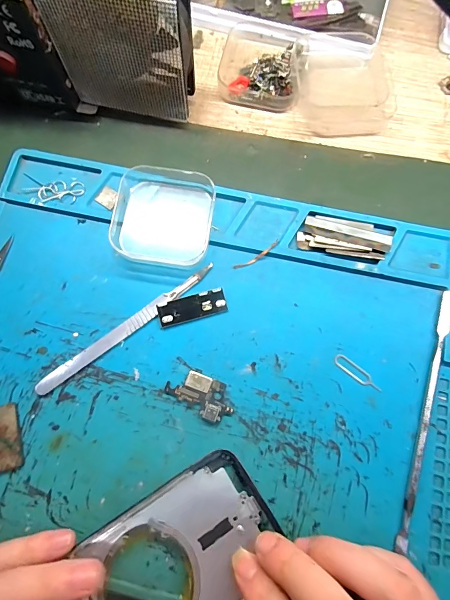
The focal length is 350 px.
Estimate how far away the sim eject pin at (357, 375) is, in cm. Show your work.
Edge pixels: (335, 357), (380, 391)
Real size across the line of sight ≈ 3.5 cm
Size in pixels = √((380 - 335)² + (391 - 357)²) = 56 px
Distance from the camera = focal length × real size / size in pixels = 350 × 3.5 / 56 = 21.9 cm
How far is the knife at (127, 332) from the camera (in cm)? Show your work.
Edge pixels: (35, 392), (210, 269)
Real size across the line of sight ≈ 13.6 cm
Size in pixels = √((210 - 35)² + (392 - 269)²) = 214 px
Distance from the camera = focal length × real size / size in pixels = 350 × 13.6 / 214 = 22.2 cm
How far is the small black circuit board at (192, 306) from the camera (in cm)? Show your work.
Edge pixels: (158, 318), (225, 299)
Real size across the line of sight ≈ 4.5 cm
Size in pixels = √((225 - 158)² + (318 - 299)²) = 70 px
Distance from the camera = focal length × real size / size in pixels = 350 × 4.5 / 70 = 22.5 cm
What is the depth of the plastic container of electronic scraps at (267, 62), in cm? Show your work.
Edge pixels: (220, 59), (300, 80)
Real size across the line of sight ≈ 6.2 cm
Size in pixels = √((300 - 220)² + (80 - 59)²) = 83 px
Distance from the camera = focal length × real size / size in pixels = 350 × 6.2 / 83 = 26.1 cm
